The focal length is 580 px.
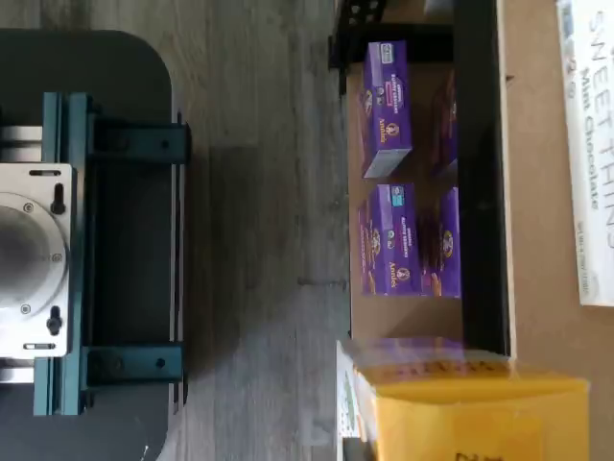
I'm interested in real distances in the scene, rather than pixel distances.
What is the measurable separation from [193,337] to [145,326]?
326 millimetres

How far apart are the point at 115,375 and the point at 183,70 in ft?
1.951

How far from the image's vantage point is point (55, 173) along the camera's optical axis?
57.5 centimetres

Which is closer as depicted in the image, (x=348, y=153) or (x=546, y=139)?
(x=546, y=139)

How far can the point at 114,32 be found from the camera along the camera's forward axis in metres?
0.665

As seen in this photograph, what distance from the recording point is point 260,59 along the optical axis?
3.335 ft

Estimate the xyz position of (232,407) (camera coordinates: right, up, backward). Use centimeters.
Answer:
(-13.6, -27.4, -95.5)

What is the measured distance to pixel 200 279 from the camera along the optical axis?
972mm

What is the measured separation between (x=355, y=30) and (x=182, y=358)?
0.535 meters

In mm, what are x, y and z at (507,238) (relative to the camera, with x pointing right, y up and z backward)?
(89, 1, -268)

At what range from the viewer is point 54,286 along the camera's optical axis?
55.7cm

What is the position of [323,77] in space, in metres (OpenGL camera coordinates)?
(0.015, 0.287, -1.019)

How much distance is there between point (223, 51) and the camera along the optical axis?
1.015 meters

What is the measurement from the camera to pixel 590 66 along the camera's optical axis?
0.245 metres

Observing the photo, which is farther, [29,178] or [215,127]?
[215,127]

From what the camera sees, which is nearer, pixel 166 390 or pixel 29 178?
pixel 29 178

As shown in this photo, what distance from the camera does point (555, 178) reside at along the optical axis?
10.55 inches

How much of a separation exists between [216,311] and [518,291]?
0.757 meters

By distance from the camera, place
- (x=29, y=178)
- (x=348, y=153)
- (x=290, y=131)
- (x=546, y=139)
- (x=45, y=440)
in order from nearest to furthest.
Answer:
(x=546, y=139), (x=29, y=178), (x=45, y=440), (x=348, y=153), (x=290, y=131)

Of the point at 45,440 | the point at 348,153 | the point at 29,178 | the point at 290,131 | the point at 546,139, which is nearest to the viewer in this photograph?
the point at 546,139

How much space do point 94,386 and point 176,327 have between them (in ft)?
0.389

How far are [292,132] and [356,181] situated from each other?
161 mm

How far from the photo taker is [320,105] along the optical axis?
1.013m
